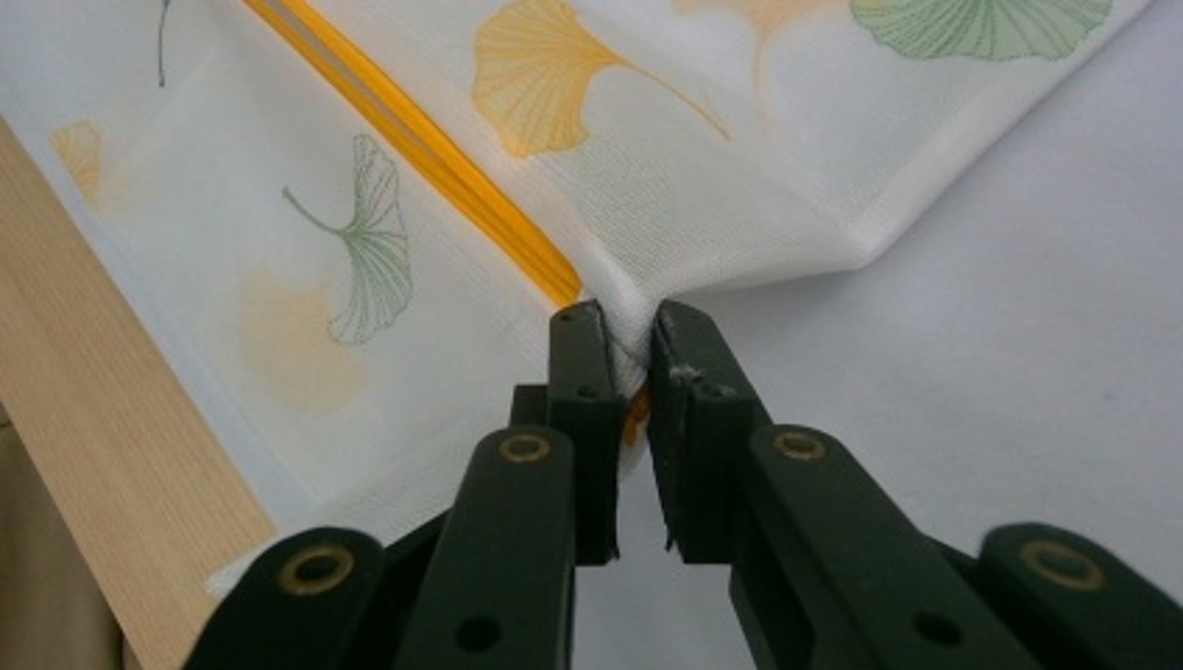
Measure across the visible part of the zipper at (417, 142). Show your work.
True size: about 1.3 cm
Endpoints: (404, 156), (436, 124)
Size in the image = sqrt((436 - 404)^2 + (156 - 124)^2) = 45 px
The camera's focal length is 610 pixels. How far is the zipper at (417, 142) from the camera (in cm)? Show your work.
Distance = focal length * true size / size in the image = 610 * 1.3 / 45 = 17.6 cm
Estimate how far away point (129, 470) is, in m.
0.20
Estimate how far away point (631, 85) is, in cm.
16.3
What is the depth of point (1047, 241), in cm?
13.4
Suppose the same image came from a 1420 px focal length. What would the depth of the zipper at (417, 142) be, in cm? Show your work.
Distance = focal length * true size / size in the image = 1420 * 1.3 / 45 = 41.0 cm
